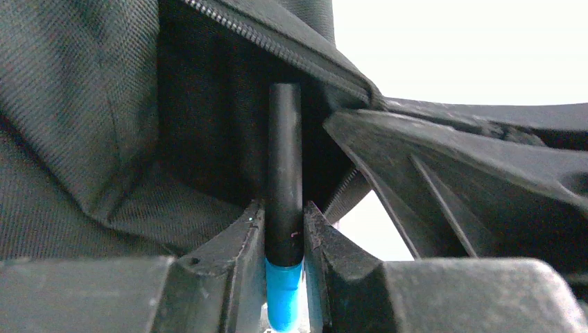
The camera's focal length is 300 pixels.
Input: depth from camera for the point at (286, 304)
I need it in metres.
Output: around 0.125 metres
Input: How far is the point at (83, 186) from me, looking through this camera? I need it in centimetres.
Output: around 11.2 centimetres
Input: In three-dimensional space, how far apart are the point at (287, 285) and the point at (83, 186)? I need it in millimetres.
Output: around 88 millimetres
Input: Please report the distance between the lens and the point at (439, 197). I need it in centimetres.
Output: around 10.5 centimetres
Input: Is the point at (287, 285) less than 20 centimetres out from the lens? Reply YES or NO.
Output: YES
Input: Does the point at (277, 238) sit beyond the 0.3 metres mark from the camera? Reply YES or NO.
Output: NO
